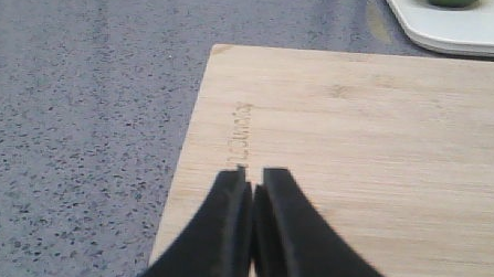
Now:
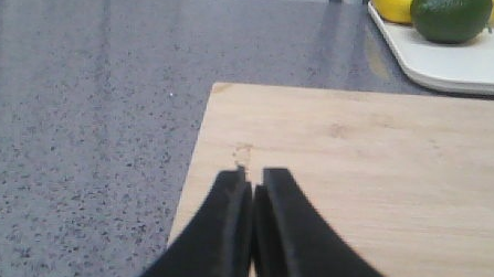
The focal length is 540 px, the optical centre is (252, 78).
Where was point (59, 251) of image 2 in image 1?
[58, 206]
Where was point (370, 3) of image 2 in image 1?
out of view
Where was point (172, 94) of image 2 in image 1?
[171, 56]
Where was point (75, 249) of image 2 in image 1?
[75, 205]
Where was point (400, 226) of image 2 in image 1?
[401, 182]
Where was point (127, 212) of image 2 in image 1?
[126, 169]
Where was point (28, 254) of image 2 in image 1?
[27, 209]
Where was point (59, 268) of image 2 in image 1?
[58, 223]
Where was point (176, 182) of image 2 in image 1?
[175, 141]
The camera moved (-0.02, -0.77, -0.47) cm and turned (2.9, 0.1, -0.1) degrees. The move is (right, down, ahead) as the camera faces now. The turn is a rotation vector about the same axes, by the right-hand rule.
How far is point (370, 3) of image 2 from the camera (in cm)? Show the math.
In image 1: out of view, so can't triangulate
Estimated depth ~ 63.2 cm
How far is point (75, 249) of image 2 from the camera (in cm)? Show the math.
In image 1: (75, 205)
Lens distortion: small
Corrected for the turn = (75, 205) rotated by (-2.9, -0.1, 0.1) degrees = (71, 234)
Shift in y = 234 - 249 = -15 px
Pixels from centre = 234 - 78 = 156 px
Depth = (focal length * move down - pixels from centre * move ahead) / shift = (540 * (-0.77) - 156 * (-0.47)) / (-15) = (-415.8 - (-73.32)) / (-15) = -342.48 / (-15) = 22.8 cm
